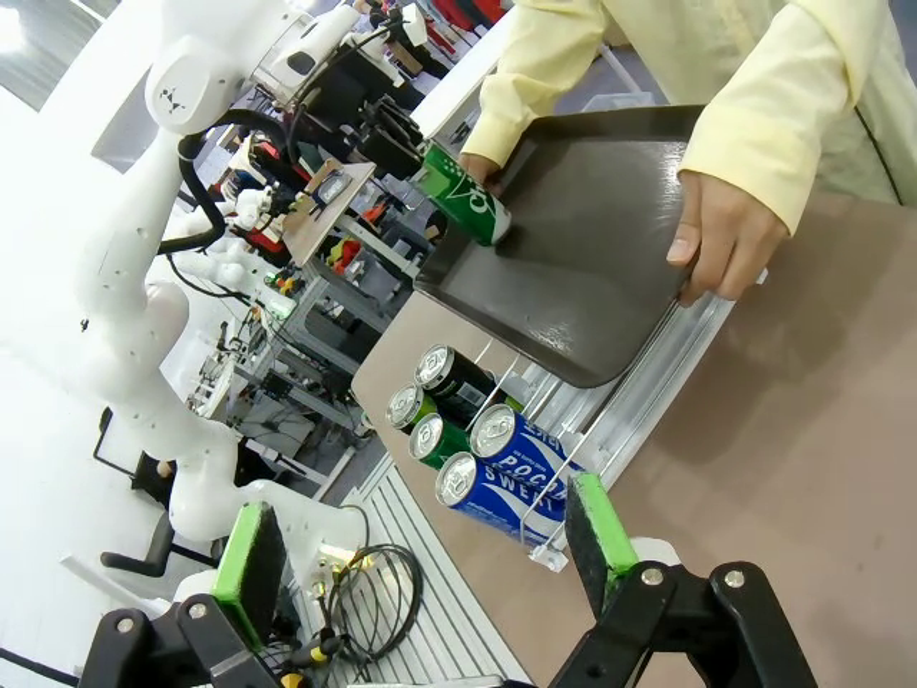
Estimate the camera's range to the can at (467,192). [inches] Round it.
21 in.
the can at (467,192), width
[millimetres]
50 mm.
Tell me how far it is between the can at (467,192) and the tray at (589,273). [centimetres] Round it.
16 cm.
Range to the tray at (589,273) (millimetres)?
483 mm.
